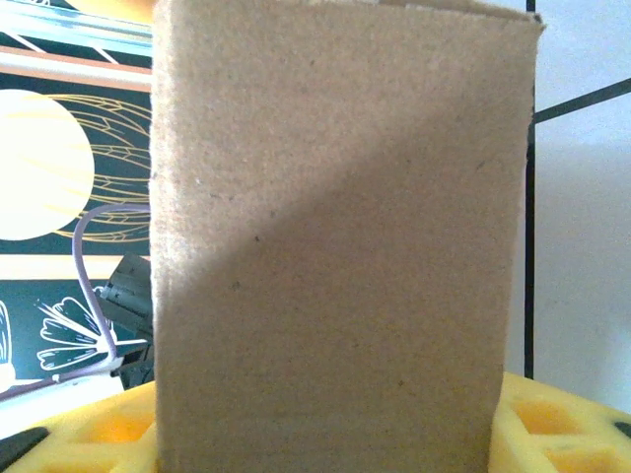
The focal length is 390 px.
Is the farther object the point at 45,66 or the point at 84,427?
the point at 45,66

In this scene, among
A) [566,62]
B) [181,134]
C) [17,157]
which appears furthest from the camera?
[17,157]

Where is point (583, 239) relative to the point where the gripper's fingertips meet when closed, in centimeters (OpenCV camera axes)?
(8.1, -3.5, 2.7)

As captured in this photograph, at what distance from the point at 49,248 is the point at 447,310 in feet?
2.567

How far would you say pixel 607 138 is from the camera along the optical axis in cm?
11.4

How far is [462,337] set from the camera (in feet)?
0.200

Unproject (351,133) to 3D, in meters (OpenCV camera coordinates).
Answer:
(0.005, -0.015, 0.055)

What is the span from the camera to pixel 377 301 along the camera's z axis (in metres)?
0.059

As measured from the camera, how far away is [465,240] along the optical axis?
5.9 cm

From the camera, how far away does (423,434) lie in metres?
0.062

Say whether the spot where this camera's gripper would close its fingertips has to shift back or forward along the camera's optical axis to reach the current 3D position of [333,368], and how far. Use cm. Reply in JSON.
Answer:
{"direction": "back", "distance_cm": 3.3}

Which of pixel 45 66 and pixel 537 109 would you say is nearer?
pixel 537 109

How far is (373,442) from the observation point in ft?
0.204

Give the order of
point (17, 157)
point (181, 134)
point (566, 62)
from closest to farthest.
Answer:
1. point (181, 134)
2. point (566, 62)
3. point (17, 157)

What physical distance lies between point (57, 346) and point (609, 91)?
81.1cm

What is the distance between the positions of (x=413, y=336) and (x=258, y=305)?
2.4 centimetres

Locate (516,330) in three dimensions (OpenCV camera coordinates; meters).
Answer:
(0.074, 0.033, 0.143)

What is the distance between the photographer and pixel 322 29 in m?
0.053

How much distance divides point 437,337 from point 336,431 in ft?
0.071

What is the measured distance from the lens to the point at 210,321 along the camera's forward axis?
57 mm

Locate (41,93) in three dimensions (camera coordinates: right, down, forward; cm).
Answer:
(-47.5, -25.6, 67.0)

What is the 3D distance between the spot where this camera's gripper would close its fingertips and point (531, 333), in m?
0.087

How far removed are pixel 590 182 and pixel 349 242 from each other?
0.333 ft

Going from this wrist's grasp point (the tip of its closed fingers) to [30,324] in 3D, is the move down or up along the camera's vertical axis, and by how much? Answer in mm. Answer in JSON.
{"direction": "down", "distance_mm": 110}

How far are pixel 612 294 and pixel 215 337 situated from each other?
114 millimetres

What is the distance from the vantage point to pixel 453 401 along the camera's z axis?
0.062m
